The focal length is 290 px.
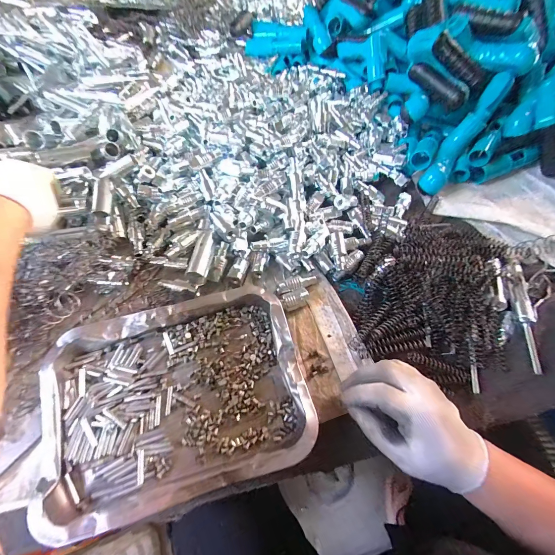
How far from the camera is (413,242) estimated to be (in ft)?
1.256

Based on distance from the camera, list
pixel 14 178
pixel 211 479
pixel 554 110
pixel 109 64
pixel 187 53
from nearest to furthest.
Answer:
pixel 211 479 < pixel 14 178 < pixel 554 110 < pixel 109 64 < pixel 187 53

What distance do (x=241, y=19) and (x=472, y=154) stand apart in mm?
574

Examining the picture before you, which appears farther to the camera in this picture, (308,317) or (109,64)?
(109,64)

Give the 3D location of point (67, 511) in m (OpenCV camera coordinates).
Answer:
(-0.187, 0.208, 0.259)

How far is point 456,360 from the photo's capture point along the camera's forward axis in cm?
33.1

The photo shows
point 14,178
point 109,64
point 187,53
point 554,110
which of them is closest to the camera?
point 14,178

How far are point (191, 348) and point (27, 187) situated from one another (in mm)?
235

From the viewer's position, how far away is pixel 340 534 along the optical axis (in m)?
0.745

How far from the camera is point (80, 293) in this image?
35.3 centimetres

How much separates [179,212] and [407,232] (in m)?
0.313

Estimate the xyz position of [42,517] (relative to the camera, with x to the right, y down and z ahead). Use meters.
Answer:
(-0.196, 0.201, 0.243)

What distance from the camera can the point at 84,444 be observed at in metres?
0.277

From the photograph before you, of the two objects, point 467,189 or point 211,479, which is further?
point 467,189

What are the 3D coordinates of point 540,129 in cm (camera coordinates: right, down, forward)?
(42.9, -24.2, 47.4)

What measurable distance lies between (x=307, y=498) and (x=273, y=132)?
0.876 m

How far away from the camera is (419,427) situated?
244mm

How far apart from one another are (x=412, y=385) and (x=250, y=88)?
545mm

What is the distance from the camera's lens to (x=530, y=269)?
407mm

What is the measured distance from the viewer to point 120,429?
0.939ft

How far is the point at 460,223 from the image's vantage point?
17.79 inches

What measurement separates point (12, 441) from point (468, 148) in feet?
2.402

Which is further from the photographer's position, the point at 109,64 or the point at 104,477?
the point at 109,64
